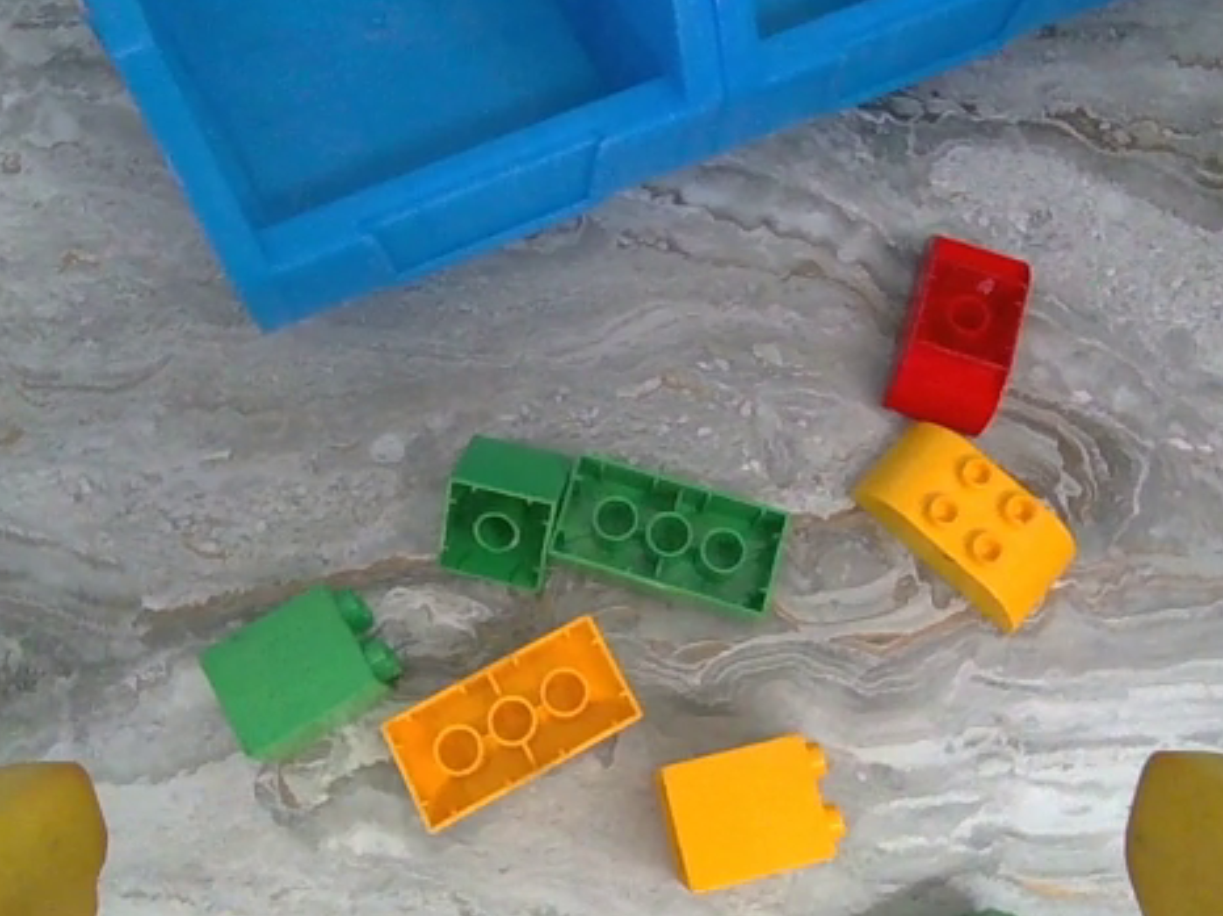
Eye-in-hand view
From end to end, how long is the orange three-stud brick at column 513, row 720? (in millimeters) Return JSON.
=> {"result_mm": 65}
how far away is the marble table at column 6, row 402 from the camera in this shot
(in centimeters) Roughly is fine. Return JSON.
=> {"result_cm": 33}
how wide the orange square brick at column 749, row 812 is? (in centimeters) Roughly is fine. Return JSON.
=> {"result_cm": 4}
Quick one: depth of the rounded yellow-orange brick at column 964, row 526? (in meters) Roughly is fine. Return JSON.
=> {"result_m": 0.30}
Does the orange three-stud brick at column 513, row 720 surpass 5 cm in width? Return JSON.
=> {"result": false}
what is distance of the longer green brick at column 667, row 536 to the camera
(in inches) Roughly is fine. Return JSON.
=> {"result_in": 12}
